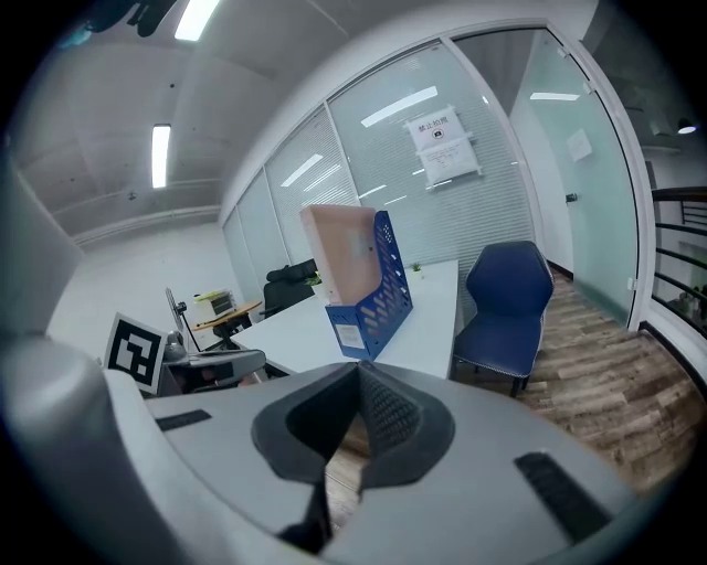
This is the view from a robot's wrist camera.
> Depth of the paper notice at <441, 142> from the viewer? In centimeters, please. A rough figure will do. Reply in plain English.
The paper notice at <441, 142> is at a depth of 78 cm.
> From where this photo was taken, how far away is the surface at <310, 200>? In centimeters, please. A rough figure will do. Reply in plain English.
From where the picture was taken, the surface at <310, 200> is about 145 cm away.
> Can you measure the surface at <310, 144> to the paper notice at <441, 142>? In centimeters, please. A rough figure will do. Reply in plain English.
A straight line from the surface at <310, 144> to the paper notice at <441, 142> would be 113 cm long.
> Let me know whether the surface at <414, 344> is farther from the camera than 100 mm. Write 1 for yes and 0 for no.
1
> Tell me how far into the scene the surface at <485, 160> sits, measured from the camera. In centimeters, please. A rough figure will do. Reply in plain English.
The surface at <485, 160> is at a depth of 70 cm.
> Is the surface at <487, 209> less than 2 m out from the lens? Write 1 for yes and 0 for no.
1
